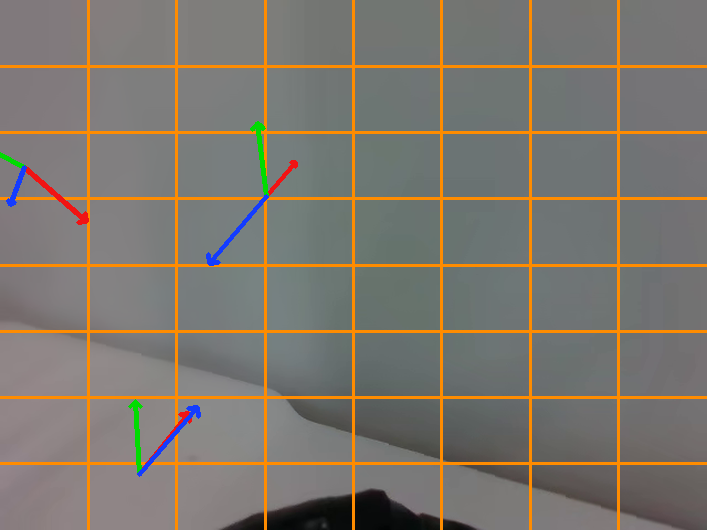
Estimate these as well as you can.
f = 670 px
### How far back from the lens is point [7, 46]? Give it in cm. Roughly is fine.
Approx. 54cm

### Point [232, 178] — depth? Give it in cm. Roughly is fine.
Approx. 49cm

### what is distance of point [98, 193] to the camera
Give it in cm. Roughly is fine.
Approx. 58cm

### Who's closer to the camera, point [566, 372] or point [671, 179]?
Point [671, 179]

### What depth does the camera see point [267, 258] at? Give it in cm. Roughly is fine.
Approx. 52cm

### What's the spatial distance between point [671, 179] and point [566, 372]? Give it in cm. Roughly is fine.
Approx. 14cm

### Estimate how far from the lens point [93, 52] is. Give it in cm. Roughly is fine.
Approx. 50cm

